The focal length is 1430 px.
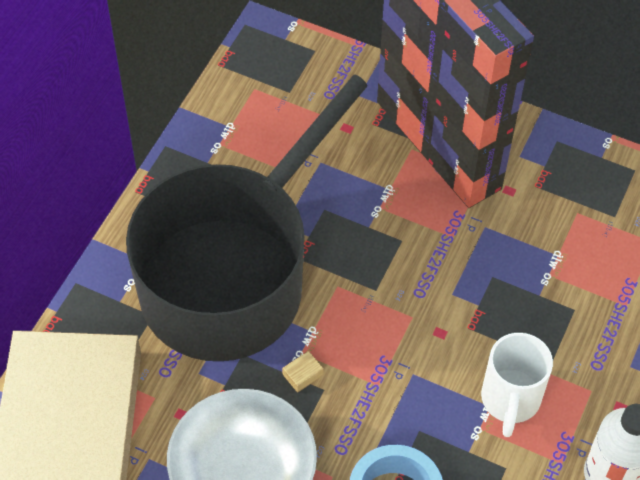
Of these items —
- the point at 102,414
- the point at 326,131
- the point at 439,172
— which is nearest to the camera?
the point at 102,414

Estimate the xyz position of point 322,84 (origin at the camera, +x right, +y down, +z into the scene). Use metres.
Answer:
(0.003, -0.203, 1.870)

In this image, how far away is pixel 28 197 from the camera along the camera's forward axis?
2.12 m

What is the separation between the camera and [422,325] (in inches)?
66.19

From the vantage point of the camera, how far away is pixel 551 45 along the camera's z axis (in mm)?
2716

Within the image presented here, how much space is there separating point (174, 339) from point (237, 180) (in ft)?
0.66

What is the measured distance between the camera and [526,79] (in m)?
2.67

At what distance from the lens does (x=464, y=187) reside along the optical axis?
1.75 meters

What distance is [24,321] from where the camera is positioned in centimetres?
228.1

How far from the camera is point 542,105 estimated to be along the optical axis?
2641mm

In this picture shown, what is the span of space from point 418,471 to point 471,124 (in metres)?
0.40

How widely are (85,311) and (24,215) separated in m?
0.49

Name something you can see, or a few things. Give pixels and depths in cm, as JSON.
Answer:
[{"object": "mug", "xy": [518, 369], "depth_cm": 164.4}, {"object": "pot", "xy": [225, 250], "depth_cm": 172.9}]

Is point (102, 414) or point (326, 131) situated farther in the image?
point (326, 131)

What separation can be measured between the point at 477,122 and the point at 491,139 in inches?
1.56

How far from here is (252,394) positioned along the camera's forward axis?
158.3 cm

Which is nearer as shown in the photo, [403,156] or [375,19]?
[403,156]

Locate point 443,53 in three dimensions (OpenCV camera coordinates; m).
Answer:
(0.140, -0.211, 1.622)
